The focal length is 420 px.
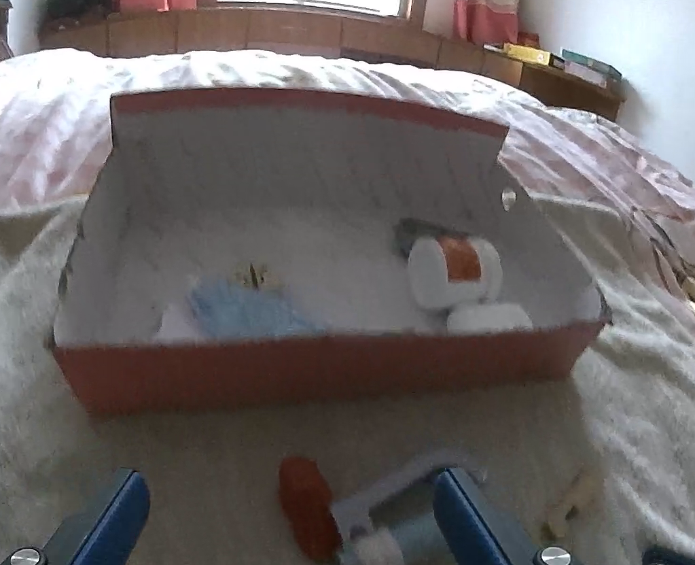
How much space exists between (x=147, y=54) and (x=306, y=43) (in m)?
0.863

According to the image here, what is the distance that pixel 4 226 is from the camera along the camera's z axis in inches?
9.07

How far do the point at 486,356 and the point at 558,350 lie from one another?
54 mm

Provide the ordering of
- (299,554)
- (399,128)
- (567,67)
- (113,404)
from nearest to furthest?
1. (299,554)
2. (113,404)
3. (399,128)
4. (567,67)

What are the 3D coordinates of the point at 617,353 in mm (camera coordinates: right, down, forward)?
(203, 42, 261)

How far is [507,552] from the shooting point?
6.7 centimetres

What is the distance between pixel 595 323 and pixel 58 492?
273 millimetres

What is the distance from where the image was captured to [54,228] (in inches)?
9.54

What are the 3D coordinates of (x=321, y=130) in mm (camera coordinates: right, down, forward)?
(-15, -101, 265)

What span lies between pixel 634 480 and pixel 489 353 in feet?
0.439

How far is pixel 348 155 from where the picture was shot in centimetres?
28.3

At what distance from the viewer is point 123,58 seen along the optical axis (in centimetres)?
180.8

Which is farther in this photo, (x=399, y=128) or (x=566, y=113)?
(x=566, y=113)

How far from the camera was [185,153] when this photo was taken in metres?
0.249

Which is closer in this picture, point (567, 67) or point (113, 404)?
point (113, 404)

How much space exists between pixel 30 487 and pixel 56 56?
46.84 inches

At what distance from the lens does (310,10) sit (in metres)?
2.054

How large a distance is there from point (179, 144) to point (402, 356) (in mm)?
191

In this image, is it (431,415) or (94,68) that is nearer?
(431,415)

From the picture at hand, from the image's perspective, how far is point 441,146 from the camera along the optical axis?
0.291 meters

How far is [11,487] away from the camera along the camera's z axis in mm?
116

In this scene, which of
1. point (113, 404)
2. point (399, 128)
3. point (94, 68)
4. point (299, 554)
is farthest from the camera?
point (94, 68)

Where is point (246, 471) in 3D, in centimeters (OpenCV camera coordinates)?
(-4.0, 7.6, 15.4)
